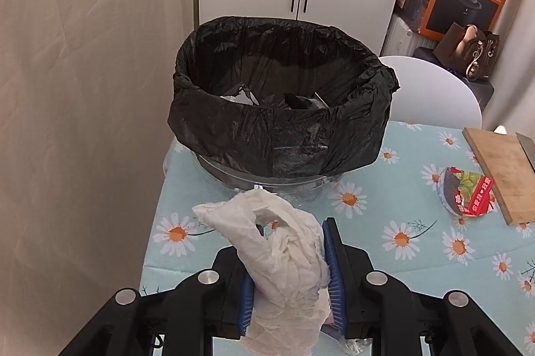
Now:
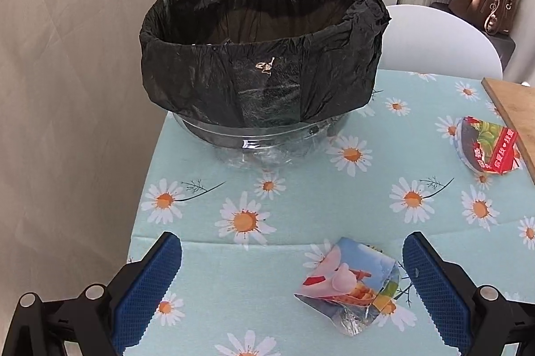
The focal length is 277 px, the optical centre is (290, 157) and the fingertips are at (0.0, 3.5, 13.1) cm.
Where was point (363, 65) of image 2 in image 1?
[376, 129]
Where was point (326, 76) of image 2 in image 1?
[347, 140]
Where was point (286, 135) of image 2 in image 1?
[303, 184]
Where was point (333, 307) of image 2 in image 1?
[338, 331]
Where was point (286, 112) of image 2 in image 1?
[311, 167]
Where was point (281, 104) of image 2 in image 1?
[308, 161]
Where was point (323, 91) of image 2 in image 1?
[342, 151]
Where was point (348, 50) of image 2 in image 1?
[368, 119]
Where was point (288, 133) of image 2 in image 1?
[305, 182]
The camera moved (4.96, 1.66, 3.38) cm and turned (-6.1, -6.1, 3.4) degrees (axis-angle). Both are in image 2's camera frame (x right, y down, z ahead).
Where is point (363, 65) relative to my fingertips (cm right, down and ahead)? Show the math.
In image 1: (376, 129)
Lens distortion: small
With the camera's turn undone = (376, 129) rotated by (6.1, 6.1, -3.4) degrees = (409, 91)
Shift in x = 409 − 363 = 46 px
Pixels from centre = 409 − 290 = 119 px
Depth = (focal length × move right − pixels from centre × move ahead) ÷ shift = (277 × 4.96 − 119 × 3.38) ÷ 46 = (1373.92 − 402.22) ÷ 46 = 971.7 ÷ 46 = 21.1 cm
Right of the camera ≈ 5.9 cm
Down from the camera ≈ -7.4 cm
Offset = (right, down, depth) − fingertips = (5.9, -7.4, 21.1) − (0.0, 3.5, 13.1) = (5.9, -10.9, 8.0) cm
Would the fingertips close on that exact spot? no
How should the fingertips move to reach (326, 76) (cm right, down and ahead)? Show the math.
In image 1: (347, 140)
Lens distortion: small
With the camera's turn undone = (347, 140) rotated by (6.1, 6.1, -3.4) degrees = (377, 105)
Shift in x = 377 − 326 = 51 px
Pixels from centre = 377 − 290 = 87 px
Depth = (focal length × move right − pixels from centre × move ahead) ÷ shift = (277 × 4.96 − 87 × 3.38) ÷ 51 = (1373.92 − 294.06) ÷ 51 = 1079.86 ÷ 51 = 21.2 cm
Right of the camera ≈ 2.8 cm
Down from the camera ≈ -6.4 cm
Offset = (right, down, depth) − fingertips = (2.8, -6.4, 21.2) − (0.0, 3.5, 13.1) = (2.8, -9.9, 8.1) cm
Would the fingertips close on that exact spot? no
